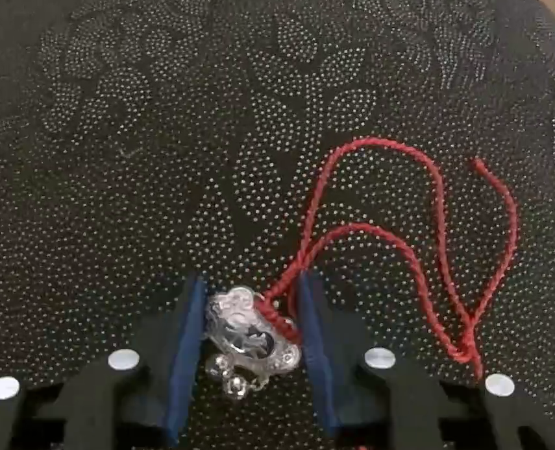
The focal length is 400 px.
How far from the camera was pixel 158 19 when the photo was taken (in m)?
0.17

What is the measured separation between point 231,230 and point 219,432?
6.9 centimetres

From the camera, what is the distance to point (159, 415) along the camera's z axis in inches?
2.63

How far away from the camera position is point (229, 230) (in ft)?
0.45

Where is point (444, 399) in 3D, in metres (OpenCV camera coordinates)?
(0.034, 0.036, 0.071)

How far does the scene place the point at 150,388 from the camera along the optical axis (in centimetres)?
7.3

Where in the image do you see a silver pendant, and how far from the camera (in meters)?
(248, 334), 0.118 meters

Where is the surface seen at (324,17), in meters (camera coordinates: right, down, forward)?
(0.024, -0.100, 0.173)

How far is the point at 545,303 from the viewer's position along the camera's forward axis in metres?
0.13

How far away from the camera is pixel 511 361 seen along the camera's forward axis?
122mm

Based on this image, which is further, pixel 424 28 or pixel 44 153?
pixel 424 28

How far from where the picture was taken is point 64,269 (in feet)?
0.42

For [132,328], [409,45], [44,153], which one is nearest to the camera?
[132,328]

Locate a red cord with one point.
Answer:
(413,230)

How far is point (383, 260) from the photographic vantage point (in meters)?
0.14

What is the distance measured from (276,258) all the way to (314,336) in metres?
0.04

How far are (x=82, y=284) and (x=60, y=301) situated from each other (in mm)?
11

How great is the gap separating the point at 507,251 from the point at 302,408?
95mm

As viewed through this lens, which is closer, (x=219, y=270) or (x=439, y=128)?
(x=219, y=270)
